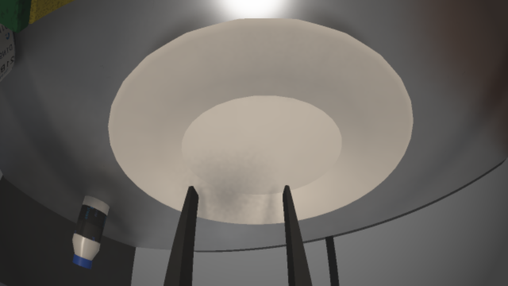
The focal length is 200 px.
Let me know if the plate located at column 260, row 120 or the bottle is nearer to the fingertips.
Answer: The plate
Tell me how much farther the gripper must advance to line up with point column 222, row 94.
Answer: 1.3 centimetres
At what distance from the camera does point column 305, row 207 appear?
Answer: 17.4 centimetres
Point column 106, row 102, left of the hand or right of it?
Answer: Left
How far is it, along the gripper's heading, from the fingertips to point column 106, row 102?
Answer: 2.0 centimetres
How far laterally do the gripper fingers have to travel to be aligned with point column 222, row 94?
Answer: 0.4 centimetres to the left
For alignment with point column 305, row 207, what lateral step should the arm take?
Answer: 5.9 centimetres to the right
